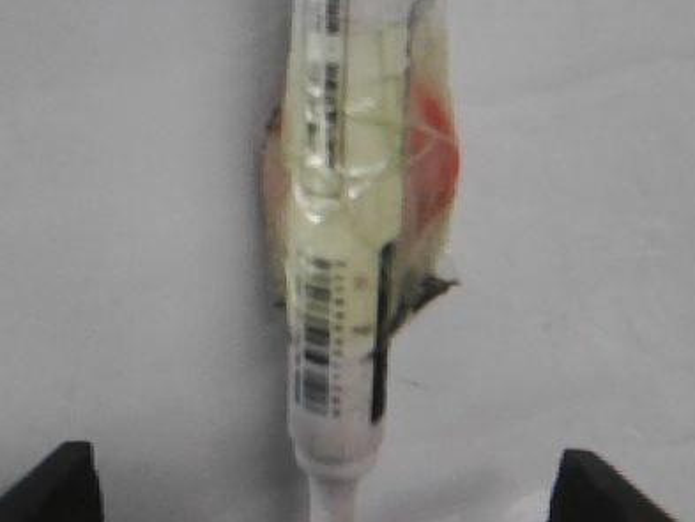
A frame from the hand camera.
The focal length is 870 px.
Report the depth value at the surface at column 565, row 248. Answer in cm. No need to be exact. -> 15
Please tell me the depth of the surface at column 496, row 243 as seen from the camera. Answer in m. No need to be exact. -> 0.15
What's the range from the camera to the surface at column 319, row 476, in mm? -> 132
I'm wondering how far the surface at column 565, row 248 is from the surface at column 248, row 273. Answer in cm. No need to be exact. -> 5
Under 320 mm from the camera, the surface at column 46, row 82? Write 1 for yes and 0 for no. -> 1
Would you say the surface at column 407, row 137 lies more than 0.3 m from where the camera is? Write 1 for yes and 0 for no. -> 0
